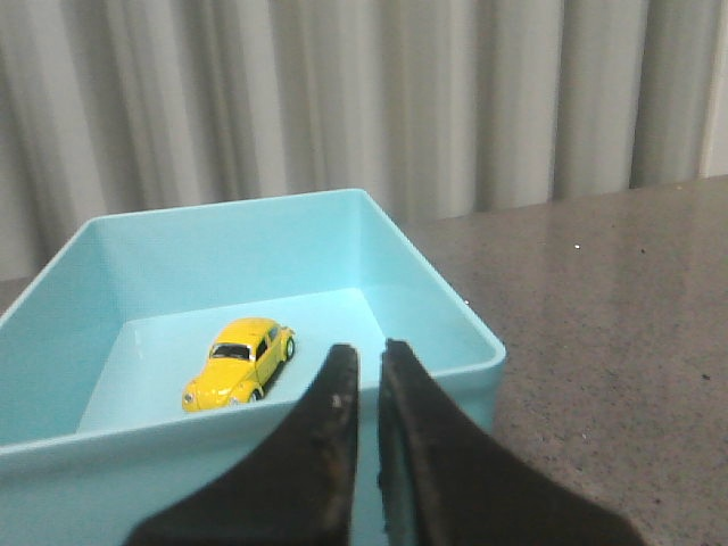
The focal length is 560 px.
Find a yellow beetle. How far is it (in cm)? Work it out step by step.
Pixel: (239, 362)
Endpoints: (210, 350), (265, 389)
Span in pixels = sqrt((265 - 210)**2 + (389 - 350)**2) = 67 px
Physical span ~ 4.7 cm
Distance from the camera = focal length * physical span / span in pixels = 560 * 4.7 / 67 = 39.3 cm
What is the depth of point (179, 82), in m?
0.610
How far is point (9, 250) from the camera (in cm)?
61.1
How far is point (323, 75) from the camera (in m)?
0.664
